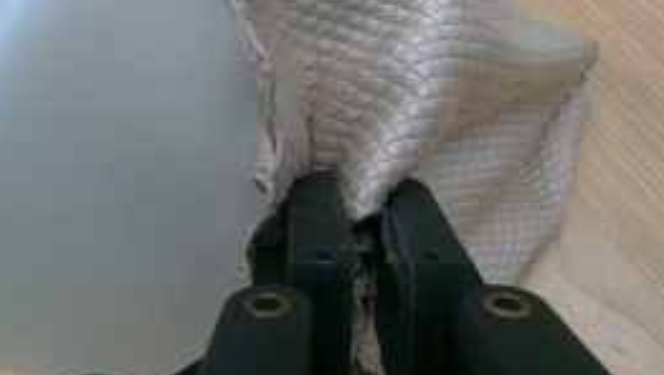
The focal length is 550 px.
1. Do you think the spot at (427, 171) or the spot at (650, 67) is closer to the camera? Tell me briefly.
the spot at (427, 171)
2. How far does the camera sit from the spot at (584, 224)? Tell me briefly.
The depth is 5.8 inches.
3. How far from the spot at (459, 350) is the spot at (427, 171)? Tell me briefly.
Straight line: 1.8 inches.
4. Which has the larger distance to the camera, the spot at (389, 216) or the spot at (459, 350)? Tell me briefly.
It would be the spot at (389, 216).
